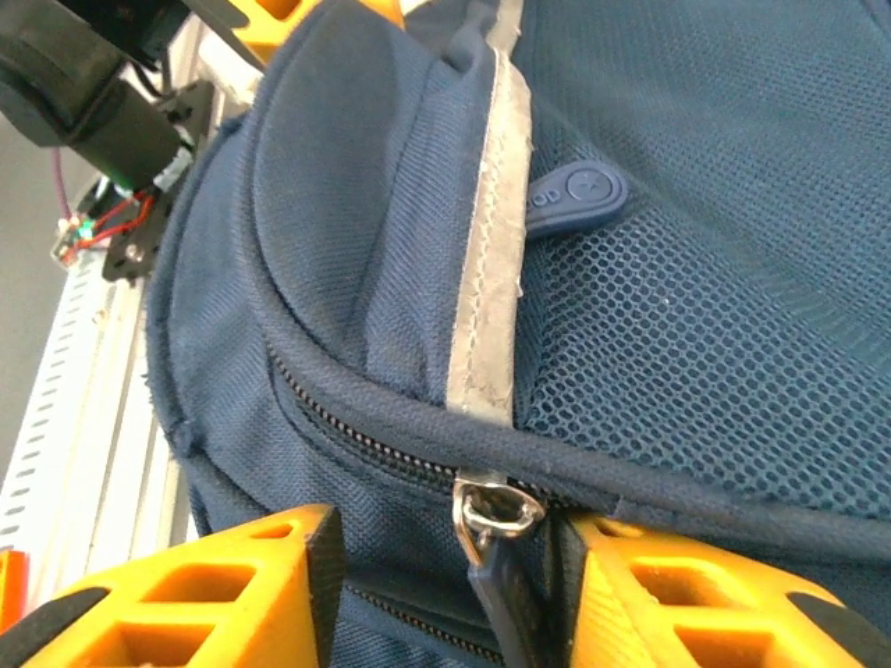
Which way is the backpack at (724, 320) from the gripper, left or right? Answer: right
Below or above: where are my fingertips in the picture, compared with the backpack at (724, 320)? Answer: below
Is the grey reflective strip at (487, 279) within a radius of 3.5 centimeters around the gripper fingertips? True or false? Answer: false
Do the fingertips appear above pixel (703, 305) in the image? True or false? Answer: false
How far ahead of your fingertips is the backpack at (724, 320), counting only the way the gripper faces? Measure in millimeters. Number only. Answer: 9
